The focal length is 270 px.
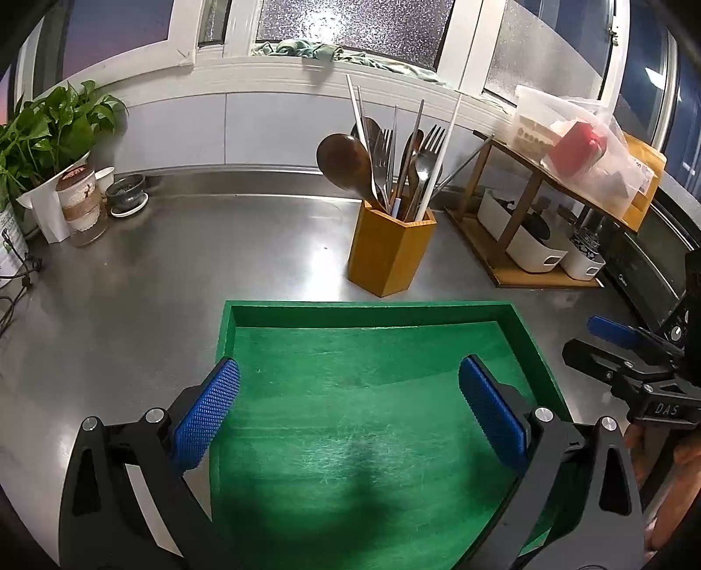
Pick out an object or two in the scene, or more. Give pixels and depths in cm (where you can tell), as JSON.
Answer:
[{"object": "wooden utensil holder", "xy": [390, 250], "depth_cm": 27.9}, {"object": "clear bag", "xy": [587, 149]}, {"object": "wooden spoon", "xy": [346, 162], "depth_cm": 21.2}, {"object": "green cloth", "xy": [307, 48]}]

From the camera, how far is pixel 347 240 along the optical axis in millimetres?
396

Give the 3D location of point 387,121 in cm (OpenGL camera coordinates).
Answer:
(6.4, 28.4, -41.1)

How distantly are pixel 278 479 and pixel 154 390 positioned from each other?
137 millimetres

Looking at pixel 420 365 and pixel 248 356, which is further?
pixel 420 365

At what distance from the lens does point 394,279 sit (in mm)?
310

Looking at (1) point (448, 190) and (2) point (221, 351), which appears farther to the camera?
(1) point (448, 190)

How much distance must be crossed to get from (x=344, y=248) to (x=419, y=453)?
279 millimetres

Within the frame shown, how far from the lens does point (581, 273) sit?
44.9 centimetres

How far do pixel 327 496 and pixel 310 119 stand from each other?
19.47 inches

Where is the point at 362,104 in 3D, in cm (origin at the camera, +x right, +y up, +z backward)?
(2.0, 30.0, -38.3)

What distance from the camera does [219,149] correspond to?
395 mm

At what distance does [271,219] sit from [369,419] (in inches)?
12.69

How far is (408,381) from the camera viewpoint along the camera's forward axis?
0.233 metres

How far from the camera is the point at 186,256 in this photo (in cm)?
30.9

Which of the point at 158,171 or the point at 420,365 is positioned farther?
the point at 158,171

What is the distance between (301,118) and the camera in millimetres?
387

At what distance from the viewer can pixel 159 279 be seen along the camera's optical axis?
0.890ft
